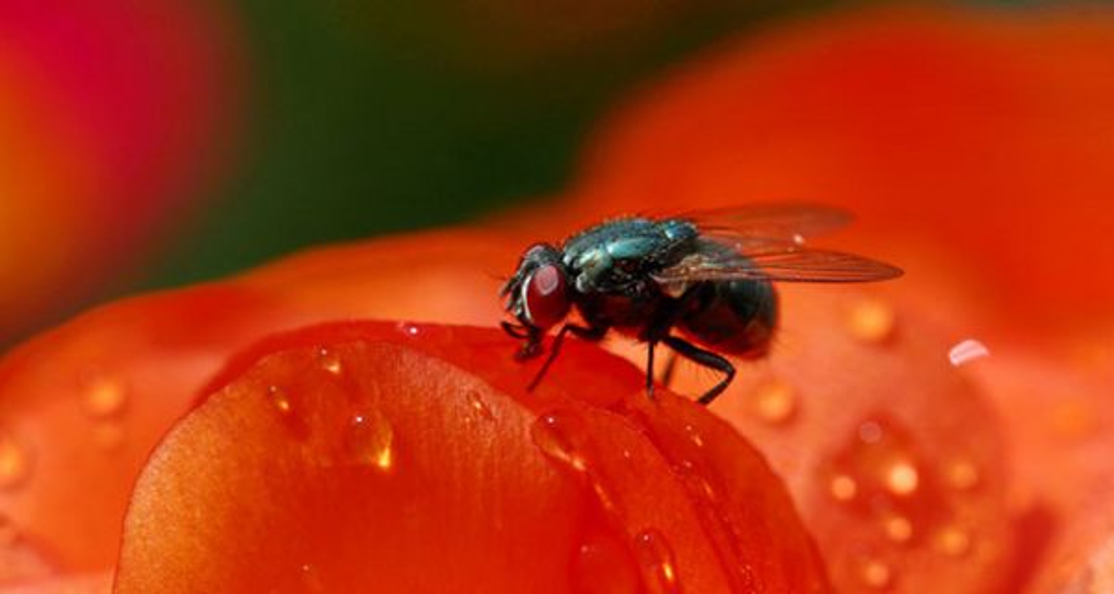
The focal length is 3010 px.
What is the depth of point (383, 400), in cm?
7.1
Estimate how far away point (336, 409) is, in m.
0.071
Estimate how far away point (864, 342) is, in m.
0.085
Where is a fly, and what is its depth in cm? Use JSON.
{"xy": [678, 283], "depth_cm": 8.4}
